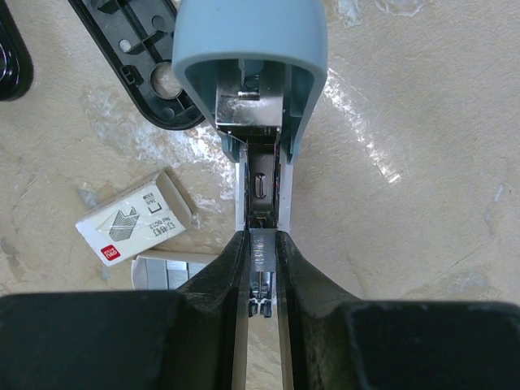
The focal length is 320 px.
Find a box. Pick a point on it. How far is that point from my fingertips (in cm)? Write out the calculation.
Where the fingertips would meet: pixel (263, 238), depth ≈ 14.9 cm
Box: pixel (150, 213), depth ≈ 16.5 cm
Ahead = object depth - fingertip depth = 16.5 - 14.9 = 1.6 cm
Right of the fingertips ≈ -5.8 cm
Down from the fingertips ≈ -1.1 cm
Straight-line distance = √(ahead² + right² + down²) = √(1.6² + (-5.8)² + (-1.1)²) = 6.1 cm
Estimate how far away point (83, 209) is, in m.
0.185
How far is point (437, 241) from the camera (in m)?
0.185
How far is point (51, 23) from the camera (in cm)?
15.1
